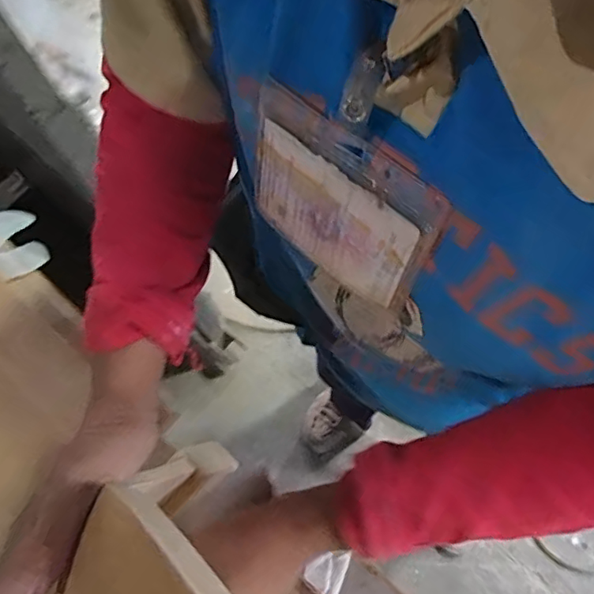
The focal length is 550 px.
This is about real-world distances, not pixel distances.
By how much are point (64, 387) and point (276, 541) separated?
0.893 feet

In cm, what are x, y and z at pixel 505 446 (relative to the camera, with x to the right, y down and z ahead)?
(10.9, 7.8, 27.6)

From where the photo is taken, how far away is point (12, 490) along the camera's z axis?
0.478 metres

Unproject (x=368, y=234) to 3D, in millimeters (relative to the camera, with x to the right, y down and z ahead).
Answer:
(32, -28, 240)

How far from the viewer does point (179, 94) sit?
0.996ft

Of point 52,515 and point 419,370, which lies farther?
point 419,370

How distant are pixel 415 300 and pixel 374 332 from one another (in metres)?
0.108

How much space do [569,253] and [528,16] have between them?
2.98 inches

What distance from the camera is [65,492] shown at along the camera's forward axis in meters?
0.266

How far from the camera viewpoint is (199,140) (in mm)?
327

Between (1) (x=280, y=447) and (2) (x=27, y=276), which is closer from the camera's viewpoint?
(2) (x=27, y=276)

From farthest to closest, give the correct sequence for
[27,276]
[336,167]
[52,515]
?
[27,276] > [52,515] > [336,167]

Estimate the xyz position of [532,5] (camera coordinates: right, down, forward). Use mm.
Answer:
(67, -82, 148)

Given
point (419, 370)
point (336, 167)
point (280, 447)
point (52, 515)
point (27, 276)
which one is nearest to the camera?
point (336, 167)

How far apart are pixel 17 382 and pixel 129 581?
0.337 meters

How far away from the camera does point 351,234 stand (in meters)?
0.248

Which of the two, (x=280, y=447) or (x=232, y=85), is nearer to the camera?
(x=232, y=85)

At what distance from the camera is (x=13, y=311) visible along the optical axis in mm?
566

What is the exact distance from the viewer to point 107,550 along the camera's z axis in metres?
0.245

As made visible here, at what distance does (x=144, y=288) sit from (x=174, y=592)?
0.159 metres

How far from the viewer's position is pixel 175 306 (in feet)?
1.079

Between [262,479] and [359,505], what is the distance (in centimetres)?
9.2

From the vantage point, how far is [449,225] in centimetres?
20.9
